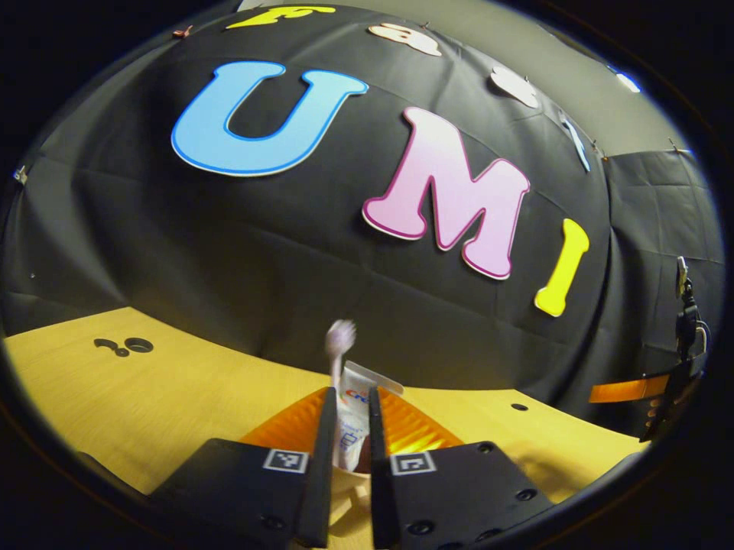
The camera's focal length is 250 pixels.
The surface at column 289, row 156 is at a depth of 32.9 centimeters.
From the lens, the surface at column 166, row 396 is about 17.0 centimeters away.
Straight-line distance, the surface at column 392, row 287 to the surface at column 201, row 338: 36.7 centimeters.
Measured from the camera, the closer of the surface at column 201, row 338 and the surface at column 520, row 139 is the surface at column 201, row 338.
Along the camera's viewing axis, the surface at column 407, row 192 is 39.0 centimeters out.
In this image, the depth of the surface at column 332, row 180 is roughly 35.9 centimeters.
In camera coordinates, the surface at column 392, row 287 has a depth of 41.6 centimeters.
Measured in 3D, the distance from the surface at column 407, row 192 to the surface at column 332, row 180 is 12.7 centimeters.
